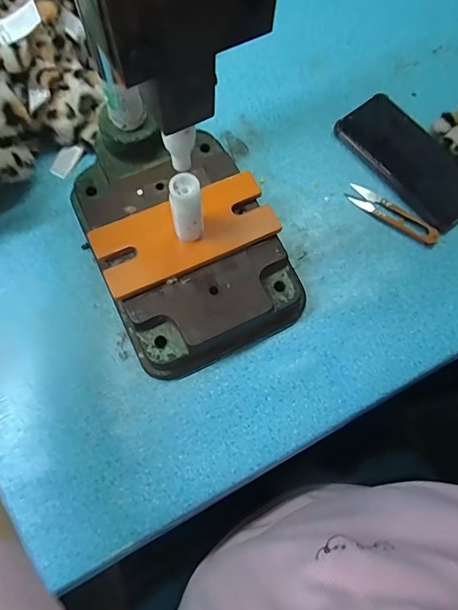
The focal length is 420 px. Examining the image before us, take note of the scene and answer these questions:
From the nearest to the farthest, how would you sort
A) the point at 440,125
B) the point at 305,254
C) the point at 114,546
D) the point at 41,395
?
1. the point at 114,546
2. the point at 41,395
3. the point at 305,254
4. the point at 440,125

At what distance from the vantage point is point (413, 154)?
0.458 metres

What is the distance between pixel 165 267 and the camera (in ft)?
1.207

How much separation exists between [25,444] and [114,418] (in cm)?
7.6

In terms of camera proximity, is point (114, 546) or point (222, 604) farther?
point (114, 546)

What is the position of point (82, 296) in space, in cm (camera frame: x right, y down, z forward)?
(-14.0, -0.8, 40.1)

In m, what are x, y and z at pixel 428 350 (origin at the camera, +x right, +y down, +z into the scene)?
(0.192, 0.043, 0.402)

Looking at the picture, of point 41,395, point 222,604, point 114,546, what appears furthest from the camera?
point 41,395

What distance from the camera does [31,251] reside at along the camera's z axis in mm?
417

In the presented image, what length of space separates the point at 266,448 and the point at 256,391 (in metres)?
0.050

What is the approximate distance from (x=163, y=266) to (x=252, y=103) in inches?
9.77

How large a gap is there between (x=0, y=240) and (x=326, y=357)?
34.2 cm

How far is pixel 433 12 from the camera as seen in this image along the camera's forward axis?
543 mm

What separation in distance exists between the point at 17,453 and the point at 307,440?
0.818 ft

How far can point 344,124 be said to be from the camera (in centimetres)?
46.8

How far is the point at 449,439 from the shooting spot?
20.64 inches

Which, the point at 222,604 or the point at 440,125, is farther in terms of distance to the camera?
the point at 440,125

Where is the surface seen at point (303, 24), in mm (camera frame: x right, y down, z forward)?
(94, -355, 529)

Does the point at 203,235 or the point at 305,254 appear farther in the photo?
the point at 305,254

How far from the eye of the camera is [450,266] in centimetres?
43.0

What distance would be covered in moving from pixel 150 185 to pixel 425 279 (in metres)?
0.288

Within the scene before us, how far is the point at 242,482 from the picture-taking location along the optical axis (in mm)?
357

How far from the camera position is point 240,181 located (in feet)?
1.288
